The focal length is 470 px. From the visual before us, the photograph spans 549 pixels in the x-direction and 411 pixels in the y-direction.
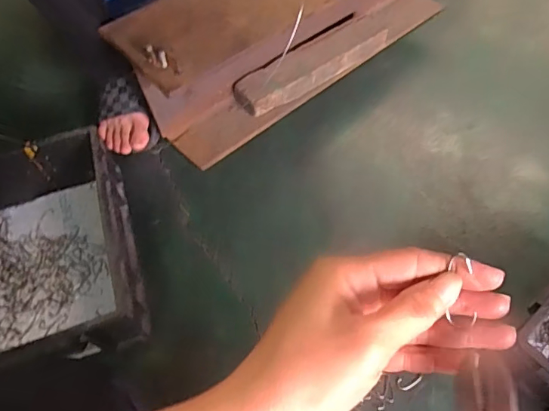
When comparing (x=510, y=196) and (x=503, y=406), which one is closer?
(x=503, y=406)

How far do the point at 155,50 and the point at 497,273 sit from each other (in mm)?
644

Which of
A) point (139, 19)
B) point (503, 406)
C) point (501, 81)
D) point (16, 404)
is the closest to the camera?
point (503, 406)

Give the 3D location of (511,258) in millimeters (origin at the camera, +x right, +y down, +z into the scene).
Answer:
(398, 88, 751)

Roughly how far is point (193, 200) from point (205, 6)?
33.0 centimetres

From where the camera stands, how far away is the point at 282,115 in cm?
93.8

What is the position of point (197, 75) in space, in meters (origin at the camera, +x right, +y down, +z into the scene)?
(-0.115, -0.200, 0.731)

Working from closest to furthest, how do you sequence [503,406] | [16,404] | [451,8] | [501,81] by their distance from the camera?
[503,406] < [16,404] < [501,81] < [451,8]

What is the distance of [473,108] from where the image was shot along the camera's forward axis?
36.97 inches

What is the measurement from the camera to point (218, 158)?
89.3cm

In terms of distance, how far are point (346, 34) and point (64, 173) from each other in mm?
588

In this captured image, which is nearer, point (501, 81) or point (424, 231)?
point (424, 231)

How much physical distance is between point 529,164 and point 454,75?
0.293 metres

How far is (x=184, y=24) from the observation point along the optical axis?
777 mm

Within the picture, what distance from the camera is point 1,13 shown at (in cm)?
116.6

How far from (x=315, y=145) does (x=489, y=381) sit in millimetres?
715

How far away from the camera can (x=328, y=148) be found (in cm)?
88.3

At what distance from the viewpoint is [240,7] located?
800mm

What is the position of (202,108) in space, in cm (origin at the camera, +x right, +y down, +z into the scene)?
(-13.3, -18.4, 90.9)

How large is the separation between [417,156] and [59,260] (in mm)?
633

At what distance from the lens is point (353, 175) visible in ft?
2.730

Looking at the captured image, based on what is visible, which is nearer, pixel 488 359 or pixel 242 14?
pixel 488 359

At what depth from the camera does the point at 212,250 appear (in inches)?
30.88
